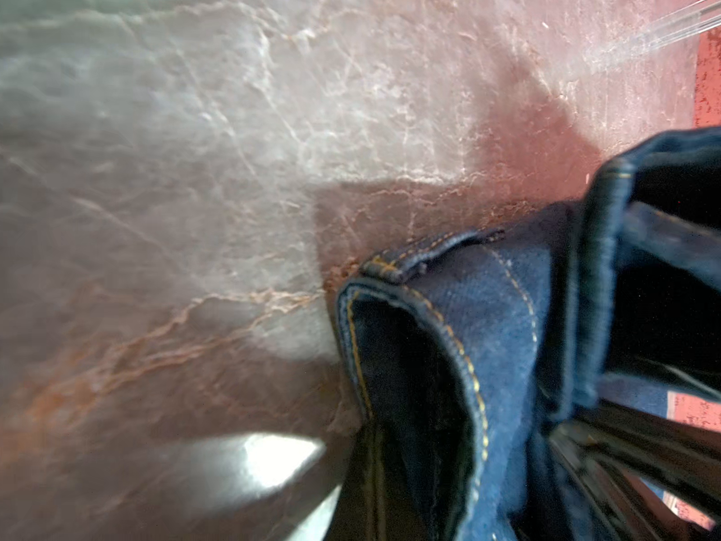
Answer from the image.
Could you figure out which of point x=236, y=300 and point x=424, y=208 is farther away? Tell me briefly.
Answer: Point x=424, y=208 is further away.
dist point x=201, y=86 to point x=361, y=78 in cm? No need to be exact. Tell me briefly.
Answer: Looks like 5cm.
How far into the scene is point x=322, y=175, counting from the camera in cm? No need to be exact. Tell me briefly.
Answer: Maybe 9cm.
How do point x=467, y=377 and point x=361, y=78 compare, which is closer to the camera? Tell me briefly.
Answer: Point x=467, y=377, it seems.
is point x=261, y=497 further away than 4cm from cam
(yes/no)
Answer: yes
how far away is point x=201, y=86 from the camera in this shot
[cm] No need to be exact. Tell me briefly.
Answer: It's about 7cm away.
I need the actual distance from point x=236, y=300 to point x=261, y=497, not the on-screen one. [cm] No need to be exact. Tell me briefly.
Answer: Estimated: 5cm.
